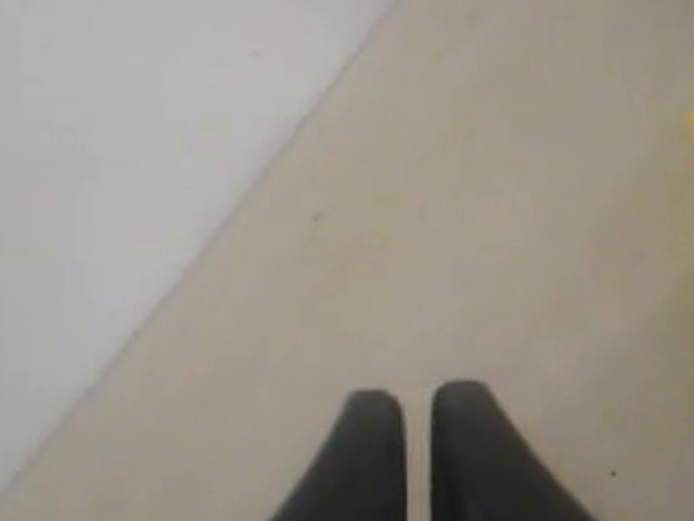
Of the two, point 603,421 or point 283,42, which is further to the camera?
point 283,42

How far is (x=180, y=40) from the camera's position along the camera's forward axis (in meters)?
0.501

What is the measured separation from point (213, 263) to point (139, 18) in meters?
0.146

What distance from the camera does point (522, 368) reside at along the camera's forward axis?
0.423 m

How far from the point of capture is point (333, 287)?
1.694 ft

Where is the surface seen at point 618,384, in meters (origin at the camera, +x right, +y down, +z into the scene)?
(0.100, 0.045, 0.392)

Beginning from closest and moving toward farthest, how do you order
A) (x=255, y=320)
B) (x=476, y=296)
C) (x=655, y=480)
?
1. (x=655, y=480)
2. (x=476, y=296)
3. (x=255, y=320)

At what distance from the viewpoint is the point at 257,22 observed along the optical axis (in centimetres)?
51.5

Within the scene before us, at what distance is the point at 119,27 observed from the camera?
484mm

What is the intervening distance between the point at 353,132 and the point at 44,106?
0.157 meters

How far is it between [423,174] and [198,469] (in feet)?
0.577

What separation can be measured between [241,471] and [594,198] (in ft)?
0.658

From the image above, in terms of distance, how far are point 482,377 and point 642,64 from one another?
0.153 metres

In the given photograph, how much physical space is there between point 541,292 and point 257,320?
16.3cm

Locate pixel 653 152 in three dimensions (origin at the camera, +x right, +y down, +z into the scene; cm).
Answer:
(12.5, -4.4, 43.3)

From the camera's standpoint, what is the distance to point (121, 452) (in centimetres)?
55.6

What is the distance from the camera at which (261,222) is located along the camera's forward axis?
0.573m

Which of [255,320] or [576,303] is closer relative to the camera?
[576,303]

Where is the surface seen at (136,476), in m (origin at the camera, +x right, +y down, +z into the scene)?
(-0.103, 0.106, 0.538)

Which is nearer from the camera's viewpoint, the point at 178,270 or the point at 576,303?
the point at 576,303

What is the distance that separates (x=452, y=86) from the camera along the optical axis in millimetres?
531

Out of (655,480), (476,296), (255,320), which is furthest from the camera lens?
(255,320)

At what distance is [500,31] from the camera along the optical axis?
0.529 metres
